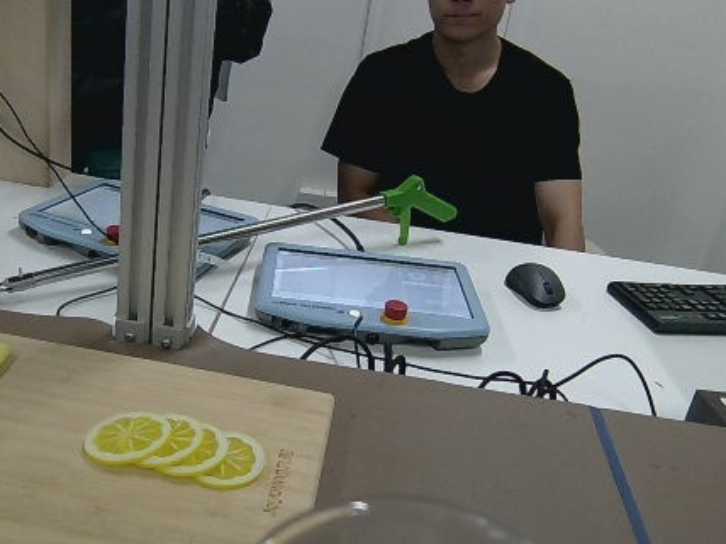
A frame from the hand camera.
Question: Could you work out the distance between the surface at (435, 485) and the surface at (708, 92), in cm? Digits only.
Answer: 230.1

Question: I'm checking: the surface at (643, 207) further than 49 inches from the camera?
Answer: yes

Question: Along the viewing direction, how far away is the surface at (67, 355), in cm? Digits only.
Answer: 62.6

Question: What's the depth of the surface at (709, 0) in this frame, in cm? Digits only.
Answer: 240.9

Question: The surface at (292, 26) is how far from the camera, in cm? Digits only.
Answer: 246.9

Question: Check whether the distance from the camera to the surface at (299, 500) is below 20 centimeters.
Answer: no

